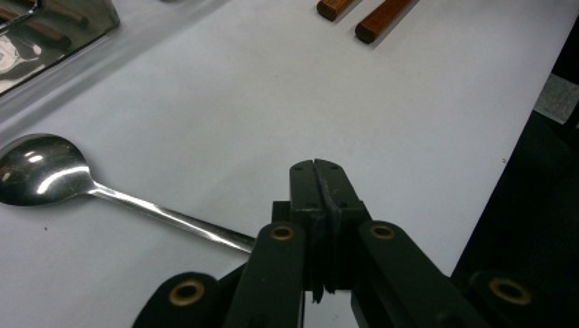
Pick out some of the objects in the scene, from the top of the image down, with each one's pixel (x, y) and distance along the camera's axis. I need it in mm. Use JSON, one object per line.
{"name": "brown wooden handle", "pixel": [377, 22], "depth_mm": 205}
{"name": "shiny metal tray", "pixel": [36, 36], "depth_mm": 148}
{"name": "silver metal spoon", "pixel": [41, 168], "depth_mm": 141}

